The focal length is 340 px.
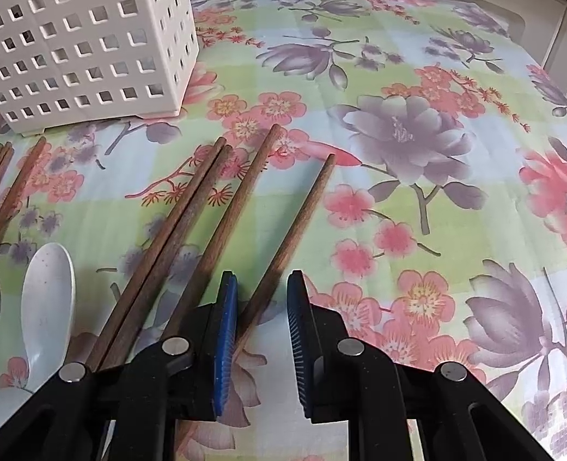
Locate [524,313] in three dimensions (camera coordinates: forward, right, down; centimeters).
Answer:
(12.4, 11.2, 4.1)

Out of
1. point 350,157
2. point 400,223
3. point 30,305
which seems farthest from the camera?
point 350,157

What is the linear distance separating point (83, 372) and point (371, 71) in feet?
0.767

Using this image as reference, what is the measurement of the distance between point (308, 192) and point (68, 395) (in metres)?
0.130

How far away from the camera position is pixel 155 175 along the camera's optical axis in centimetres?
16.6

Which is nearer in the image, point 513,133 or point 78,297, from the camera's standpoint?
point 78,297

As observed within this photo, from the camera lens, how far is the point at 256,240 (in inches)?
5.78

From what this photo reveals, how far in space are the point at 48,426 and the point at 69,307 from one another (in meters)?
0.067

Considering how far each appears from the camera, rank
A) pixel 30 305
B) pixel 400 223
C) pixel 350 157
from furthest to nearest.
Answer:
1. pixel 350 157
2. pixel 400 223
3. pixel 30 305

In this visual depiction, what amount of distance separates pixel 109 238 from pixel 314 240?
0.317ft

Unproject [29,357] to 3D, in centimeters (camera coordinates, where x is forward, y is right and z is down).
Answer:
(11.1, -11.2, 6.0)

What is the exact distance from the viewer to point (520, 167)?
16.7cm

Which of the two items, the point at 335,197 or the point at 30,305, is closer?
the point at 30,305

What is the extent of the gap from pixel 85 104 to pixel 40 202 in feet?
0.220

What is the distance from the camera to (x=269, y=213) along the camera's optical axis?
0.153 metres

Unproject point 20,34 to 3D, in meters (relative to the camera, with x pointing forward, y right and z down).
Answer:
(0.118, -0.144, -0.105)

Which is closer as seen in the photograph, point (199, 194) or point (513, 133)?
point (199, 194)

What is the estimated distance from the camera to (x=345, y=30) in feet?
0.806

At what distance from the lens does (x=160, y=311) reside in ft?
0.425

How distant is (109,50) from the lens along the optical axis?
14.1cm

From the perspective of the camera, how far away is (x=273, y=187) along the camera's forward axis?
16.1cm

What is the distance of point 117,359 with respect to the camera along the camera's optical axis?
0.116m

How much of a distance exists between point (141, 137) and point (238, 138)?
6.0cm
